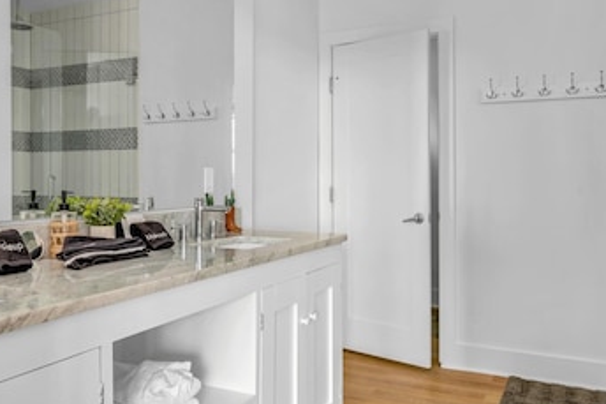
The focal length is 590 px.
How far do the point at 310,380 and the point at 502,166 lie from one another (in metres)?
1.90

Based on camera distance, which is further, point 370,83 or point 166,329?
point 370,83

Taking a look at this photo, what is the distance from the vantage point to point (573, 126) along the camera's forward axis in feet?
11.1

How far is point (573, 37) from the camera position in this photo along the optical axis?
3.34 m

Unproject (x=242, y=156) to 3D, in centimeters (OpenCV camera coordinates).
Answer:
(-30, -23, 290)

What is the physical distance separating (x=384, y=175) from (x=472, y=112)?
646mm

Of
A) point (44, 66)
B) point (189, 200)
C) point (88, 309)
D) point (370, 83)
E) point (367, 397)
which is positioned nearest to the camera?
point (88, 309)

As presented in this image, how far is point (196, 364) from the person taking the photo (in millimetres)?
2036

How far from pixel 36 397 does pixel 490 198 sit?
2986 mm

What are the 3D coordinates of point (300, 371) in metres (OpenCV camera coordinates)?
(-0.01, 0.63, 2.23)

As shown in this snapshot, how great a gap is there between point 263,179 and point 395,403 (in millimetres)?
1342

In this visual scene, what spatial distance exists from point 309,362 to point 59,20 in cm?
153

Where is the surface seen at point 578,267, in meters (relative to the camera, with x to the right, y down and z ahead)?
(1.55, 0.36, 3.40)

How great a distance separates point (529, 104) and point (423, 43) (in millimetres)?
705

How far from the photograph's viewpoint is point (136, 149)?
2.30 metres

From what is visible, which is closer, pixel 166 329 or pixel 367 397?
pixel 166 329

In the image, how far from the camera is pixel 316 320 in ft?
7.82

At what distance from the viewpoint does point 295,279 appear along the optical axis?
2.21m

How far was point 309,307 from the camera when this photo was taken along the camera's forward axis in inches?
90.9

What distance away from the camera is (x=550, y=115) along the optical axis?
3.42m

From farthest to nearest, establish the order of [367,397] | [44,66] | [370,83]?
[370,83]
[367,397]
[44,66]

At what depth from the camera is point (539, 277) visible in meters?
3.48
